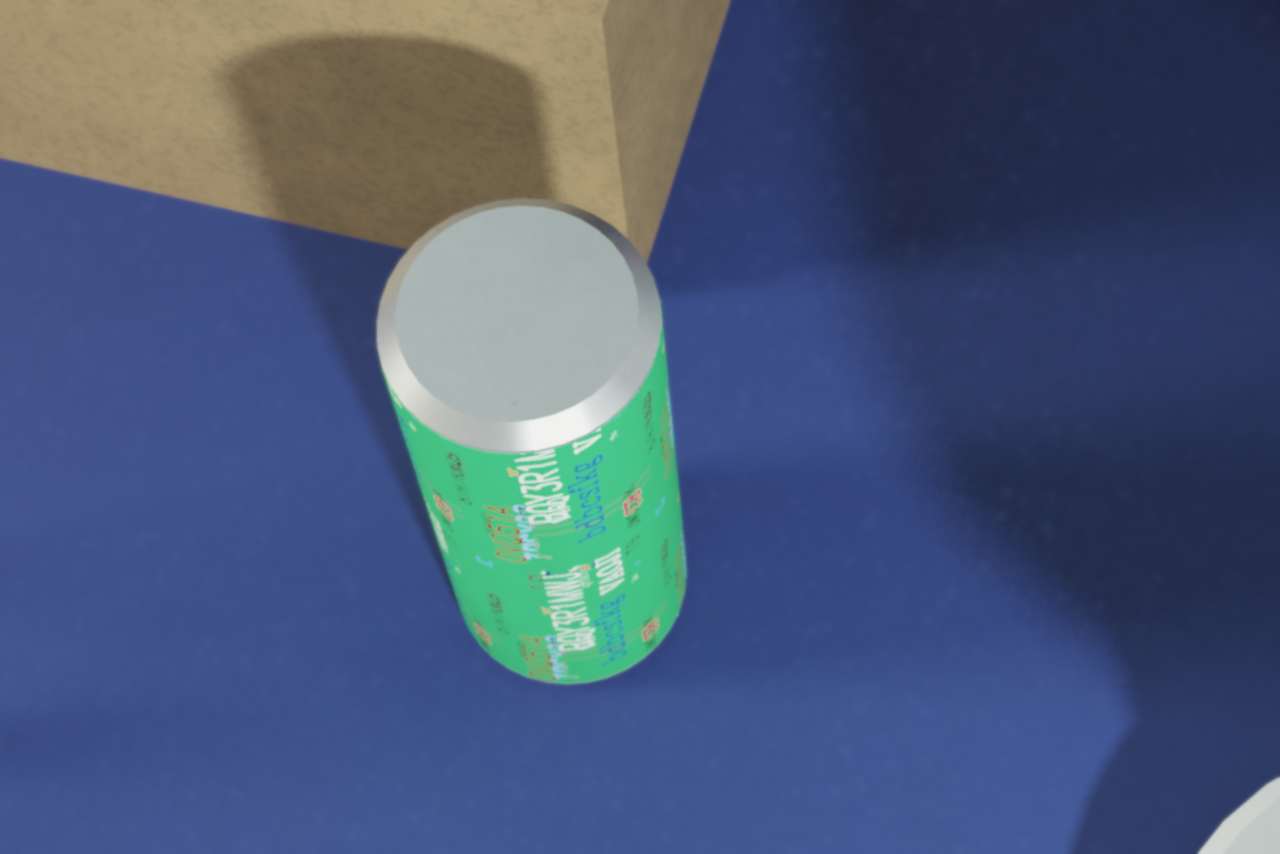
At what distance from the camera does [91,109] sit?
60.8 centimetres

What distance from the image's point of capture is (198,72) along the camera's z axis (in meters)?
0.577

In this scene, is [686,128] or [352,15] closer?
[352,15]

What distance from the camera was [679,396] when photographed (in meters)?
0.607

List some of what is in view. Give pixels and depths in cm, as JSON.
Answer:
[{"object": "can", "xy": [541, 433], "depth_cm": 45.8}]

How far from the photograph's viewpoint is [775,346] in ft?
2.005

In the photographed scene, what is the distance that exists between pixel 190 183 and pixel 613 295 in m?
0.197

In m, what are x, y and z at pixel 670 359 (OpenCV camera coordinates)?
(0.007, -0.016, 0.611)

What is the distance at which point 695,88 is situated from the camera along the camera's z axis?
24.95 inches

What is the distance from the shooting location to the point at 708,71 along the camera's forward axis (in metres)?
0.646

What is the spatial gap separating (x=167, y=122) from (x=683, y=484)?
0.150 m

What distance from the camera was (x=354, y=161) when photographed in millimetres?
594

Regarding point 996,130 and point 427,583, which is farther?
point 996,130

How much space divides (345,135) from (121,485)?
0.101 meters

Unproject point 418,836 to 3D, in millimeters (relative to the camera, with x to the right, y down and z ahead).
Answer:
(-49, 91, 564)

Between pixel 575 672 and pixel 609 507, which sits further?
pixel 575 672

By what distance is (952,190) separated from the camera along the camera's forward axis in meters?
0.627

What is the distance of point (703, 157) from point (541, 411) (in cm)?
19.1
